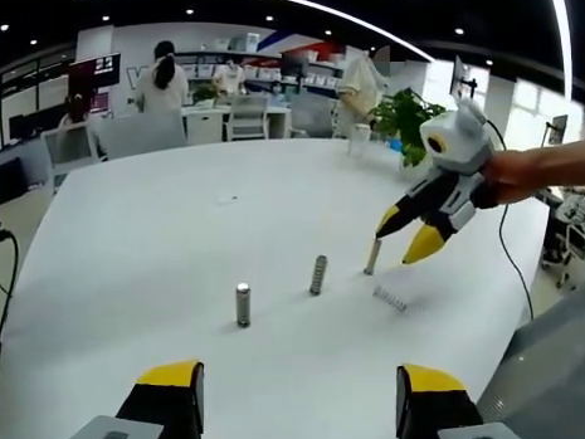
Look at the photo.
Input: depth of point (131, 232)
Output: 438 mm
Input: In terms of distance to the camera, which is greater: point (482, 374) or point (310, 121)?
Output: point (310, 121)
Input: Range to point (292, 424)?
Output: 185 mm
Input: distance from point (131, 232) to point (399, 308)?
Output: 476 mm
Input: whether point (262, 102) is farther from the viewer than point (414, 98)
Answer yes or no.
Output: yes
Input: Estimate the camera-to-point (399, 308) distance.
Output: 329 mm
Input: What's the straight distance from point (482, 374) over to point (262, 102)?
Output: 3231 mm
